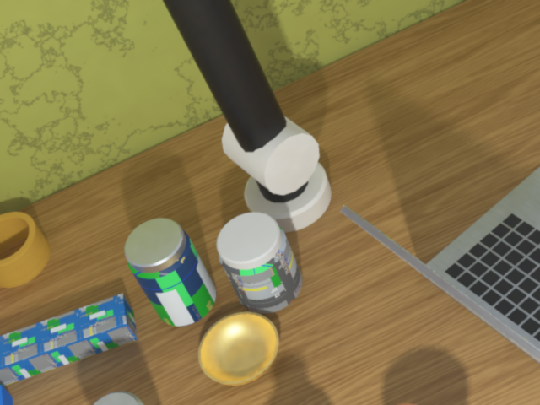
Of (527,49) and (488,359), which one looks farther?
(527,49)

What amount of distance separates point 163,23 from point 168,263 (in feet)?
1.201

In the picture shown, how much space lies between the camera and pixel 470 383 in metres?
1.048

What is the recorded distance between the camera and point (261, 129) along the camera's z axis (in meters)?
1.147

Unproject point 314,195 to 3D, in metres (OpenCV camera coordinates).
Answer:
(0.056, -0.009, 1.238)

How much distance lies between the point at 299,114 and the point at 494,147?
0.938 ft

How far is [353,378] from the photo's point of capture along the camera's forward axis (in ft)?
3.578

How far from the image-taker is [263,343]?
45.16 inches

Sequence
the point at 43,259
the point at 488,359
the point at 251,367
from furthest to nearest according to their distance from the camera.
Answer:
the point at 43,259, the point at 251,367, the point at 488,359

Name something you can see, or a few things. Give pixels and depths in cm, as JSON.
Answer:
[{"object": "jar", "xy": [170, 272], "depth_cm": 112.3}]

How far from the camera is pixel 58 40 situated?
1.275 m

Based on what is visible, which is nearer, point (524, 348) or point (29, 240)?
point (524, 348)

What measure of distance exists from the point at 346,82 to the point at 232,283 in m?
0.400

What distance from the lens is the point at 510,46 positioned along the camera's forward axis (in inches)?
53.89

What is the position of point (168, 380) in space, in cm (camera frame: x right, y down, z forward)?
(-11.9, 20.8, 115.7)

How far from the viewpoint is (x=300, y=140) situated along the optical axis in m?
1.174

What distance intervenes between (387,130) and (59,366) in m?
0.525

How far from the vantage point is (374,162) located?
1295mm
